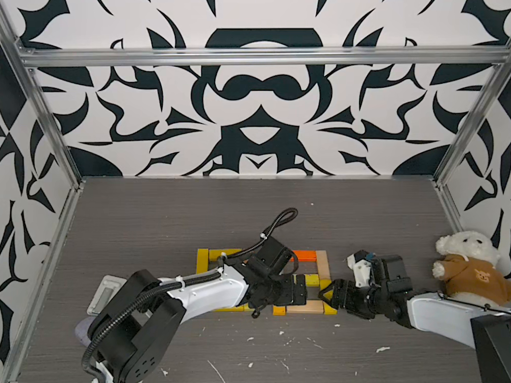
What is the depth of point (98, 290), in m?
0.97
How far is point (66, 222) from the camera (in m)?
1.18
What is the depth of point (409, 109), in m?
1.09
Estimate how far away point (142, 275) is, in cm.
53.6
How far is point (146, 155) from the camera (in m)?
1.20
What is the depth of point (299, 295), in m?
0.83
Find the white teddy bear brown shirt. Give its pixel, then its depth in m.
(467, 263), 0.943 m
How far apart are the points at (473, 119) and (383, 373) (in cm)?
74.5
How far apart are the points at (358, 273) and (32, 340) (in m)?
0.78
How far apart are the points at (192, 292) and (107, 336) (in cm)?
12.5
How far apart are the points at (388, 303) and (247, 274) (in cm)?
26.9
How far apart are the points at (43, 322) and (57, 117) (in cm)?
56.2
